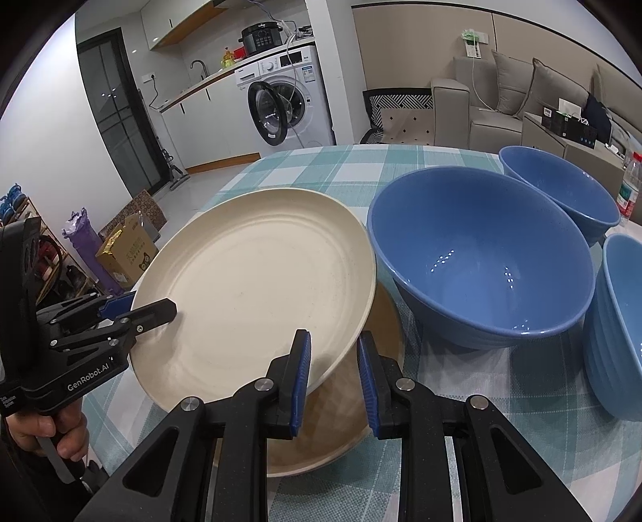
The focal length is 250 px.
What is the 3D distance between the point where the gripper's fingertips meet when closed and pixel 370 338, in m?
0.03

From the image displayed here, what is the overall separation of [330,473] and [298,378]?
103mm

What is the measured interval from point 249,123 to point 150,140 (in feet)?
3.95

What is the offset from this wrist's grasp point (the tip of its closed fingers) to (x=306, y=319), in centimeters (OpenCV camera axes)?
(-1.8, -1.0, 2.6)

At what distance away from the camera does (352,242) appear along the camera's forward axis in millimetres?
170

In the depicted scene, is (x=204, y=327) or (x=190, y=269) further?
(x=190, y=269)

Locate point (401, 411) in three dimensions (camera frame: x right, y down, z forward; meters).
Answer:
(0.022, 0.043, 0.069)

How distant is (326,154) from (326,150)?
0.03 meters

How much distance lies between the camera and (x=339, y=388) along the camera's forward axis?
0.459 ft

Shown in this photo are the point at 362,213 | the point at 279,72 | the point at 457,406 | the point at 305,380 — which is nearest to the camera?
the point at 457,406

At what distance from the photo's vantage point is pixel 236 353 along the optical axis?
0.15 meters

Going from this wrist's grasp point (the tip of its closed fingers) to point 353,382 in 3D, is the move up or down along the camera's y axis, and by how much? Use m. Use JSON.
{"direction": "down", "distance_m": 0.027}

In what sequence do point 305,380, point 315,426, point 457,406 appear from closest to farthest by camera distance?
point 457,406 → point 305,380 → point 315,426

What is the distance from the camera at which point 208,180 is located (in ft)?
6.23

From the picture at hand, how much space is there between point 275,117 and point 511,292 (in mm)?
1691

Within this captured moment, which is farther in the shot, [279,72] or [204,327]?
[279,72]

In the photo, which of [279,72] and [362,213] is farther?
[279,72]

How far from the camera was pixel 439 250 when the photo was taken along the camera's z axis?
8.06 inches

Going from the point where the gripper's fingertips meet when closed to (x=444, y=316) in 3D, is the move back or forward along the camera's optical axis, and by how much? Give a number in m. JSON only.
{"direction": "back", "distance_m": 0.030}

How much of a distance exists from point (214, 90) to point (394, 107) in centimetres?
146.4

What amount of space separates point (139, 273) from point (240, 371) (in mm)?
1373

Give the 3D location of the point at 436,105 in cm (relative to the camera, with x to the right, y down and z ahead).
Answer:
(49.6, -82.5, 88.3)

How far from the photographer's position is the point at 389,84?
143.1 centimetres

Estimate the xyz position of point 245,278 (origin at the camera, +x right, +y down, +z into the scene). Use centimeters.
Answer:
(-6.8, 0.0, 18.6)

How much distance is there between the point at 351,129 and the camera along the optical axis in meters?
1.39

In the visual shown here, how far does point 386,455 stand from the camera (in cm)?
12.8

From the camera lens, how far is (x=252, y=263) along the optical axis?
194mm
